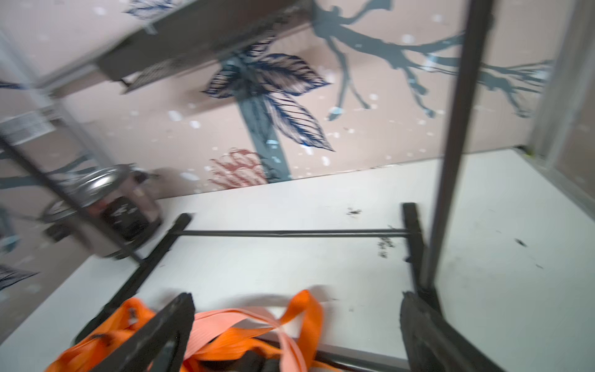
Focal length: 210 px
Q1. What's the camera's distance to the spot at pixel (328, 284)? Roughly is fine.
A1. 0.35 m, roughly.

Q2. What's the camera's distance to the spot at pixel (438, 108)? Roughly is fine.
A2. 0.47 m, roughly.

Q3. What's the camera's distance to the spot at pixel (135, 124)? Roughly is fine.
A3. 0.65 m, roughly.

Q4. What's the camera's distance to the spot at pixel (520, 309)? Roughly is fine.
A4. 0.25 m, roughly.

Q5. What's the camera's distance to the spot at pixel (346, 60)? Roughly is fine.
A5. 0.45 m, roughly.

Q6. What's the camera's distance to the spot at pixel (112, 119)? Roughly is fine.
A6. 0.65 m, roughly.

